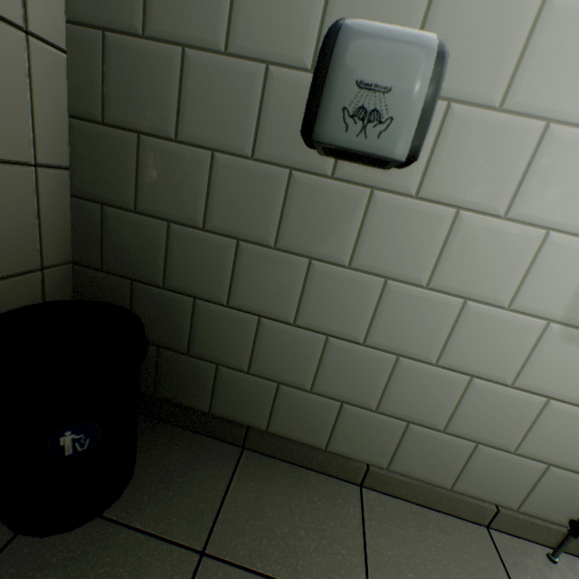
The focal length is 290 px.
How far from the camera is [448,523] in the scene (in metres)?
1.11

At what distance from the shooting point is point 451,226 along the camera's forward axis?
85 centimetres

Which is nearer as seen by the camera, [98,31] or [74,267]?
[98,31]

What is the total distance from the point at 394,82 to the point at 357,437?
1.13 m

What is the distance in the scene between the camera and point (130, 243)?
3.41 feet

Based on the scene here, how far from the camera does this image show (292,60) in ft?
2.59

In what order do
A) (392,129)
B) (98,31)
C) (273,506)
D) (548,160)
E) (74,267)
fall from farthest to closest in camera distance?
(74,267) → (273,506) → (98,31) → (548,160) → (392,129)

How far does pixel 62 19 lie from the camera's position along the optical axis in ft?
2.78

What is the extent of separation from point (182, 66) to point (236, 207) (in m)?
0.42

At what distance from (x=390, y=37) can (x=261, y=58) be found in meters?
0.36

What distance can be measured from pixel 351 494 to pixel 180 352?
0.87m

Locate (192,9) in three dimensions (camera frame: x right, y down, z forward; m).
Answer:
(-0.27, -0.77, 0.79)

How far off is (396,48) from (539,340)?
3.01 ft

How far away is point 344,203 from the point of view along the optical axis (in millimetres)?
878

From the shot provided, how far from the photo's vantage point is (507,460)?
1.05 m

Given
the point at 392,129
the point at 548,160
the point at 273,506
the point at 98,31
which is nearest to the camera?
the point at 392,129

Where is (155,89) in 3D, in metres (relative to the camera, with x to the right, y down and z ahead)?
(-0.40, -0.60, 0.87)

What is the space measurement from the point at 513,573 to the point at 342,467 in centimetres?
64

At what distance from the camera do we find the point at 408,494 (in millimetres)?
1144

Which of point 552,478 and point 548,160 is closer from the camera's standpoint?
point 548,160

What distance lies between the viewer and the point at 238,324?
3.49 feet

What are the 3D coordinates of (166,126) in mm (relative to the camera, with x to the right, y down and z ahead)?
(-380, -506, 896)

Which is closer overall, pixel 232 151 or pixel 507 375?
pixel 232 151
